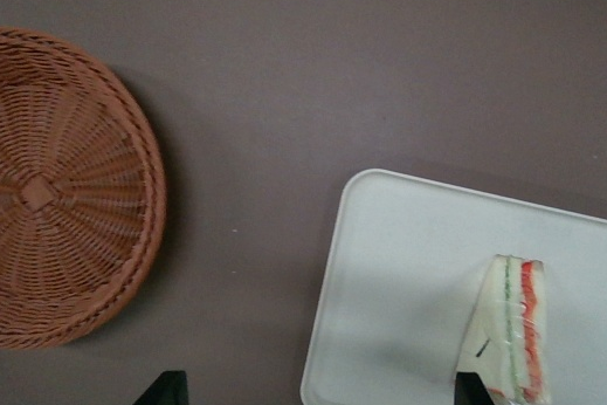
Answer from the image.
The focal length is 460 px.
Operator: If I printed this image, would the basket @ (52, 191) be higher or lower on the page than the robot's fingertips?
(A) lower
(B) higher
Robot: B
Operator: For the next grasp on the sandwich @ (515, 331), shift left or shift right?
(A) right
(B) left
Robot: A
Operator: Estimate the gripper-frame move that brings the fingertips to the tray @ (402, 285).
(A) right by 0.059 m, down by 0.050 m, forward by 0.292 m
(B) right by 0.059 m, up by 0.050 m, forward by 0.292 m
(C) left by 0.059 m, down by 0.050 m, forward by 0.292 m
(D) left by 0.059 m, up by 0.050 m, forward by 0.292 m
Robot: A
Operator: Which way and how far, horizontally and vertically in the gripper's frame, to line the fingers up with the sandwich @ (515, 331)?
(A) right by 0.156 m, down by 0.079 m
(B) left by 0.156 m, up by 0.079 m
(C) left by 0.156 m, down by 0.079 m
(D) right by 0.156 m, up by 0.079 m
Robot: A
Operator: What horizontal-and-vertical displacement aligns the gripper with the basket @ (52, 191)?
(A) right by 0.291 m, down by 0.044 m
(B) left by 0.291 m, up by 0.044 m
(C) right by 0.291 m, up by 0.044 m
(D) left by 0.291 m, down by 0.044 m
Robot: B
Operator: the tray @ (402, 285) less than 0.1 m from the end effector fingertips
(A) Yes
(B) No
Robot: B
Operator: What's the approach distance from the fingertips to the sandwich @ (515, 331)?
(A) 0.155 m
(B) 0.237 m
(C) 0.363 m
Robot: B
